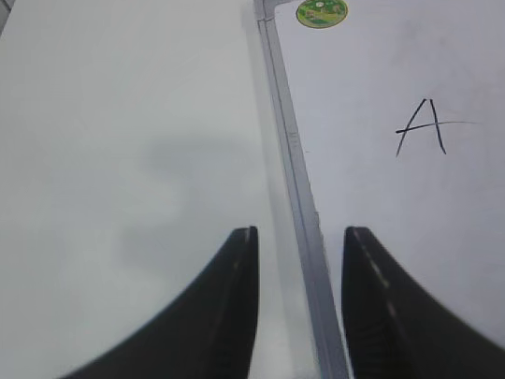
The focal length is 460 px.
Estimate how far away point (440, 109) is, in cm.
39.5
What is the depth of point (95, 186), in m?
0.38
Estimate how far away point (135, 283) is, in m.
0.33
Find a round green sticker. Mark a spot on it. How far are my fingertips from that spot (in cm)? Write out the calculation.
Where the fingertips would meet: at (301, 275), depth: about 12.0 cm
Round green sticker: at (321, 11), depth: about 49.3 cm
Forward = object depth - fingertip depth = 49.3 - 12.0 = 37.3 cm
Right of the fingertips: about 3.0 cm
Down from the fingertips: about -17.2 cm
Straight-line distance = sqrt(forward^2 + right^2 + down^2) = sqrt(37.3^2 + 3.0^2 + (-17.2)^2) = 41.2 cm
